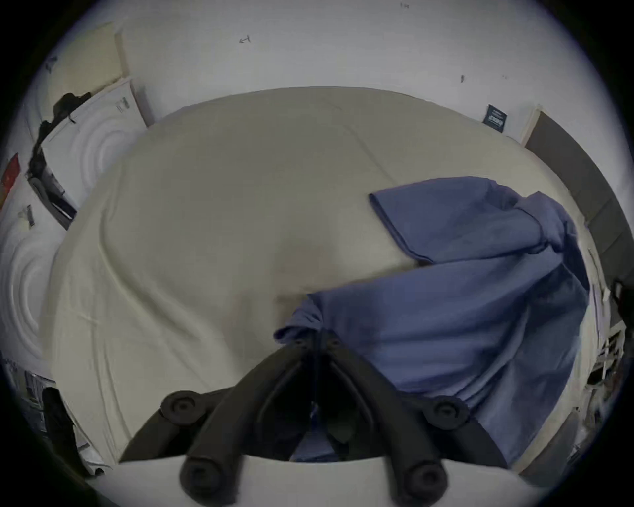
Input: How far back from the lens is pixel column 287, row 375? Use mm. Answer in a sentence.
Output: In camera coordinates, pixel column 287, row 375 has a depth of 68 millimetres.
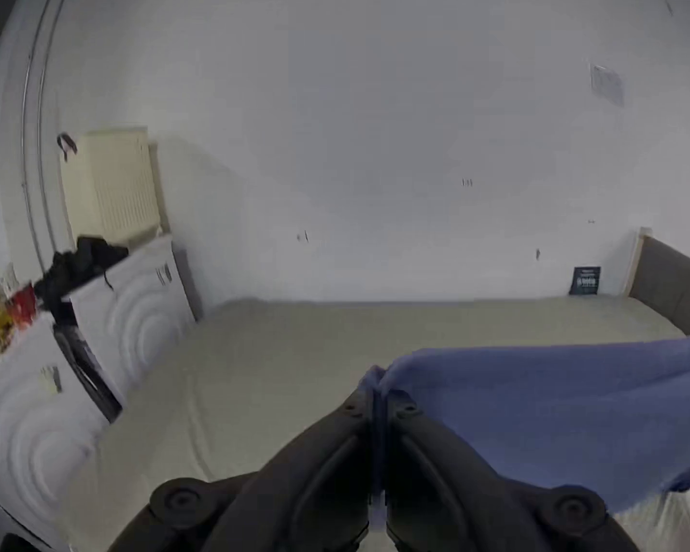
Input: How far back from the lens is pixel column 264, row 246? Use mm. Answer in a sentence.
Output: In camera coordinates, pixel column 264, row 246 has a depth of 1141 millimetres.
